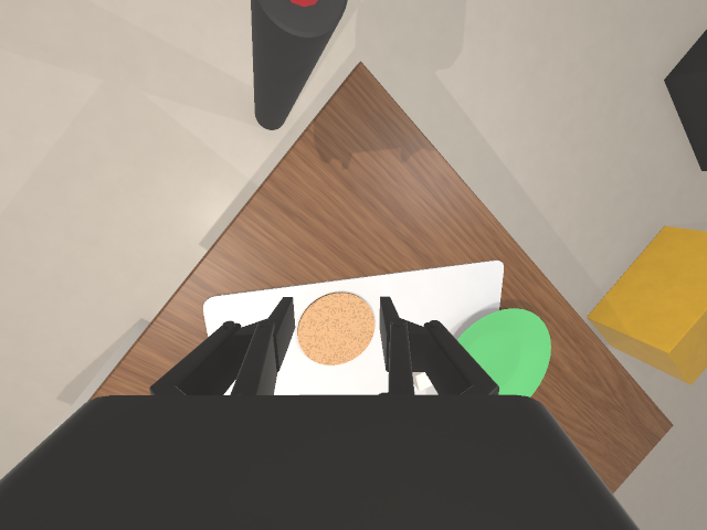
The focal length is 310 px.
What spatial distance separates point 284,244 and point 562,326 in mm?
492

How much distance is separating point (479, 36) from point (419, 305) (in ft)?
3.540

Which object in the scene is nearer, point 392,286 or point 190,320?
point 190,320

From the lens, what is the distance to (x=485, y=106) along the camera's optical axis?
1.128 meters

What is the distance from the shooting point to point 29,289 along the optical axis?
2.912 feet

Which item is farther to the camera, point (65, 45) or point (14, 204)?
point (14, 204)

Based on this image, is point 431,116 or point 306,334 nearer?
point 306,334

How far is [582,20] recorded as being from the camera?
114.4 cm

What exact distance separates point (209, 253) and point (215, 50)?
2.630ft

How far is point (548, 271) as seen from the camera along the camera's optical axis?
1.430 m

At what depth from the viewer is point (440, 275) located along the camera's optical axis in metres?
0.438

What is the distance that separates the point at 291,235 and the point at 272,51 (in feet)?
0.685

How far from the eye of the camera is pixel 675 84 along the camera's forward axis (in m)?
1.303

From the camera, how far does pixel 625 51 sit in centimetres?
123.2

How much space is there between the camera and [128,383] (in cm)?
36.0

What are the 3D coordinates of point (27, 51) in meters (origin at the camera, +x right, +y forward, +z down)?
(-0.786, 0.756, -0.515)

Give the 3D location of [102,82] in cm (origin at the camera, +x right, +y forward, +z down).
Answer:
(-64.9, 81.1, -47.2)
